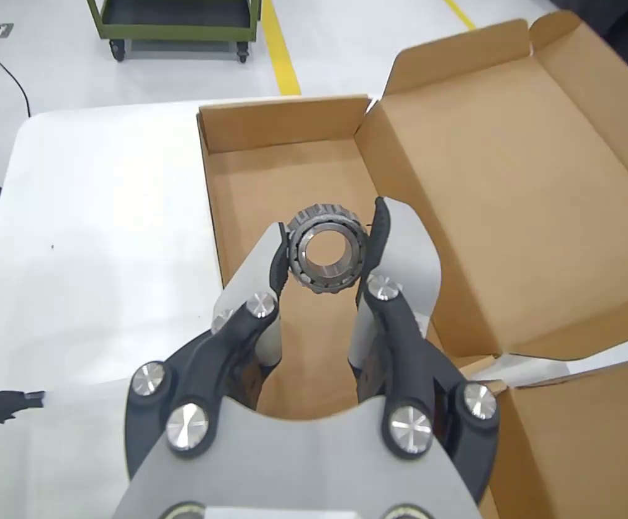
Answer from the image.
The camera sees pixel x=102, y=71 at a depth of 1.115 m.
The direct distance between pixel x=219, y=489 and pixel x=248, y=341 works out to 0.034 m.
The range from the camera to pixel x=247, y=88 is 1.214 m.
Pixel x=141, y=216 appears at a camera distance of 0.323 m.
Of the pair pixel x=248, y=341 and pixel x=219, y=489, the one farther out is pixel x=248, y=341.
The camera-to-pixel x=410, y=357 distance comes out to 0.073 m.
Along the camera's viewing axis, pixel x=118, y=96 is 1.083 m out.
